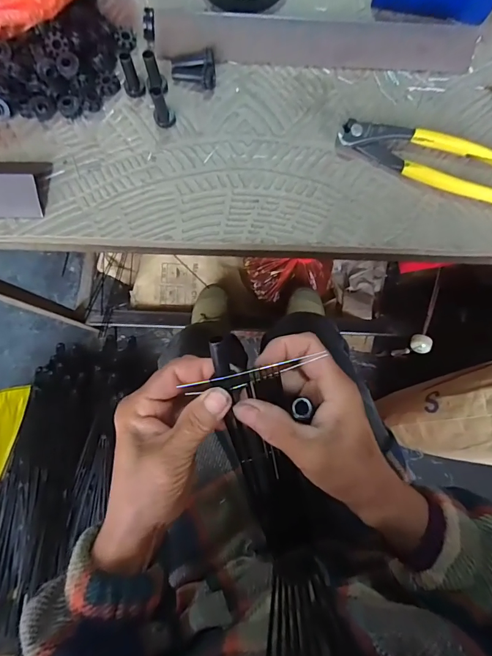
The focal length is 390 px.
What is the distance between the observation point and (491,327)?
108.8cm

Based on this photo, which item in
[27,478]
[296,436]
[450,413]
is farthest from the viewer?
[27,478]

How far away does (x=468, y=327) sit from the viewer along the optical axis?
1.12m

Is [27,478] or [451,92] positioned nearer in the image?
[451,92]

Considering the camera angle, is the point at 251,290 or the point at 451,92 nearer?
the point at 451,92

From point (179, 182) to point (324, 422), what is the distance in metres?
0.22

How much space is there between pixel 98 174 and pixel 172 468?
9.68 inches

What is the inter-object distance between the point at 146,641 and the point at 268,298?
2.611 feet

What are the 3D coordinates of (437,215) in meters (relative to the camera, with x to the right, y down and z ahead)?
(0.161, -0.096, 0.326)

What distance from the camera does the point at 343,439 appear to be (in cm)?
24.6

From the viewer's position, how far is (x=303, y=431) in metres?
0.25

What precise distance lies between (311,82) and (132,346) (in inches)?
32.86

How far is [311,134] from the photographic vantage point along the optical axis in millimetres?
337

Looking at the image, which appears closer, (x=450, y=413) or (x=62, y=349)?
(x=450, y=413)

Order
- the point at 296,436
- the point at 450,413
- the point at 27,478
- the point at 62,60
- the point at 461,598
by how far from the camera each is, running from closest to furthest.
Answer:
the point at 296,436, the point at 461,598, the point at 62,60, the point at 450,413, the point at 27,478

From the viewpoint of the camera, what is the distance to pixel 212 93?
0.34 meters

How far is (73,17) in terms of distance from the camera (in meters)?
0.33

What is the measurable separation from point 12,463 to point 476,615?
1.10 meters

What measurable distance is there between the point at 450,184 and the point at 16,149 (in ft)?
1.22

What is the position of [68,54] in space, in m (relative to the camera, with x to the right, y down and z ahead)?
(-0.147, -0.227, 0.313)

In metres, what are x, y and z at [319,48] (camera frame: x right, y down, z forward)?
(0.069, -0.261, 0.348)

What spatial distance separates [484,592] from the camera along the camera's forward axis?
26.9 cm

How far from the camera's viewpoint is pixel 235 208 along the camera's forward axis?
0.32 m
